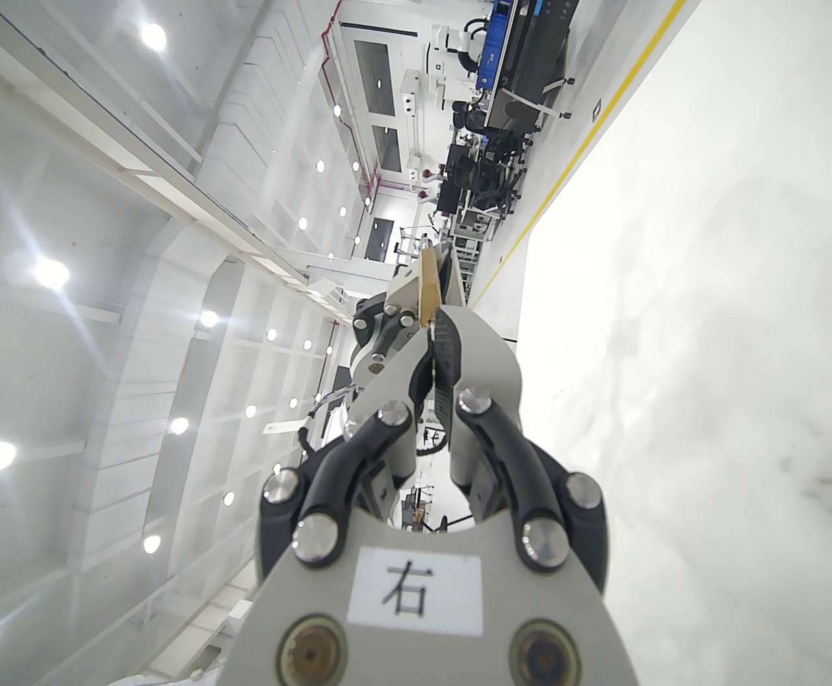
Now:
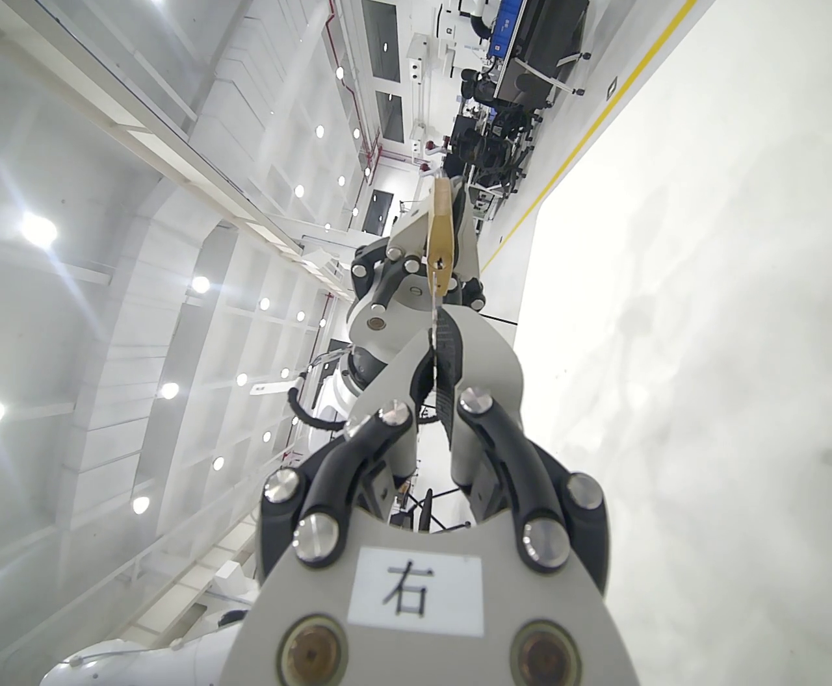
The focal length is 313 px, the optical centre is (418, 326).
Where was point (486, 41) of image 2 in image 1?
[474, 74]
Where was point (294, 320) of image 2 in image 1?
[301, 349]
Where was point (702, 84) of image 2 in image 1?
[666, 122]
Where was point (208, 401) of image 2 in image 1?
[218, 434]
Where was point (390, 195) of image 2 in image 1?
[390, 222]
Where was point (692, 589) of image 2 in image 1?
[687, 599]
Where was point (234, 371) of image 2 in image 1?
[243, 403]
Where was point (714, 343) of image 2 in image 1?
[689, 363]
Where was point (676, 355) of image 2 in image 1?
[659, 375]
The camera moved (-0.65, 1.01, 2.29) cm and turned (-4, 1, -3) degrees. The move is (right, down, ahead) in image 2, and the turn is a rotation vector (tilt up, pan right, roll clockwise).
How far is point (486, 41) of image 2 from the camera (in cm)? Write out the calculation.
Match in image 1: (474, 74)
Lens distortion: too large to triangulate
Depth by eye: about 330.6 cm
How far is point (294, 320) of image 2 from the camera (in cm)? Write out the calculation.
Match in image 1: (301, 349)
Lens distortion: small
With the camera's turn undone = (301, 349) rotated by (4, -1, 3) degrees = (294, 321)
Shift in y = 321 - 320 = 1 px, too small to triangulate
Depth by eye: about 591.5 cm
